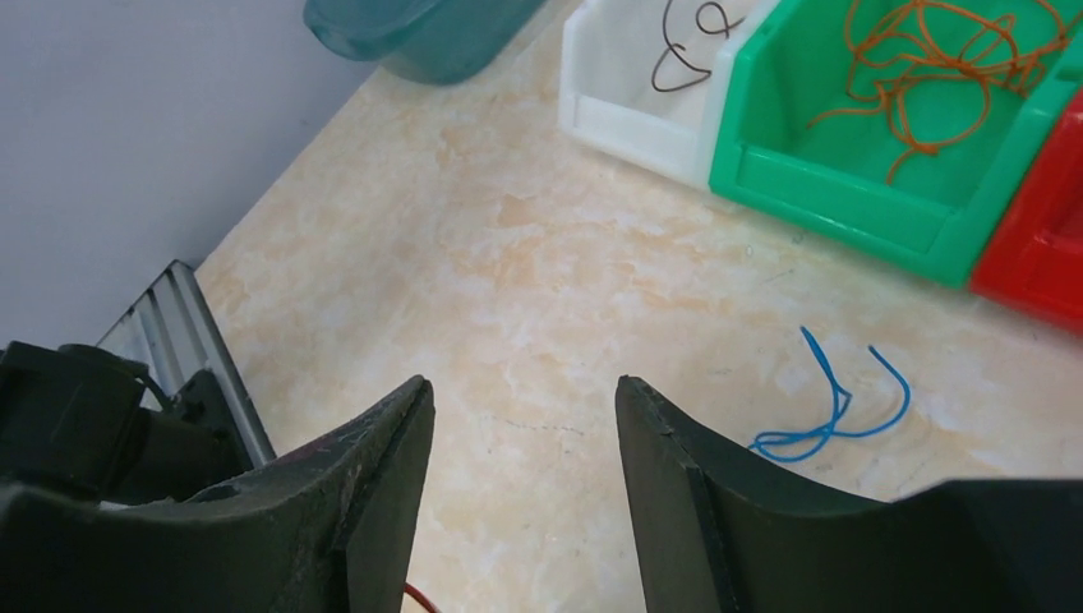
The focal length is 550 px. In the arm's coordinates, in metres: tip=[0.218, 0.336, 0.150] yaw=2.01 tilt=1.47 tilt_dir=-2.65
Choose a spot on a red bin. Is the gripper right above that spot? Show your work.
Red bin: at (1041, 243)
Spot straight below the gripper: (669, 505)
Offset right in the picture ≈ 0.153 m
Offset up in the picture ≈ 0.056 m
Picture right, in the arm's axes = (cos(yaw), sin(yaw)) = (cos(2.01), sin(2.01)) = (-0.425, 0.905)
Picture up, in the arm's axes = (-sin(yaw), cos(yaw)) = (-0.905, -0.425)
Move = offset right · picture right + offset up · picture up = 0.153 · (-0.425, 0.905) + 0.056 · (-0.905, -0.425) = (-0.116, 0.115) m
Target = tip + move = (0.218, 0.336) + (-0.116, 0.115) = (0.102, 0.451) m
Length of the move = √((-0.116)² + 0.115²) = 0.163 m
Lined up (within 0.02 m)? 0.163 ≥ 0.02, so no
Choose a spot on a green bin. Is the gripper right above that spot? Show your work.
Green bin: at (843, 192)
Spot straight below the gripper: (669, 505)
Offset right in the picture ≈ 0.105 m
Offset up in the picture ≈ 0.106 m
Picture right, in the arm's axes = (cos(yaw), sin(yaw)) = (cos(2.01), sin(2.01)) = (-0.425, 0.905)
Picture up, in the arm's axes = (-sin(yaw), cos(yaw)) = (-0.905, -0.425)
Move = offset right · picture right + offset up · picture up = 0.105 · (-0.425, 0.905) + 0.106 · (-0.905, -0.425) = (-0.141, 0.050) m
Target = tip + move = (0.218, 0.336) + (-0.141, 0.050) = (0.077, 0.386) m
Length of the move = √((-0.141)² + 0.050²) = 0.150 m
Lined up (within 0.02 m)? 0.150 ≥ 0.02, so no
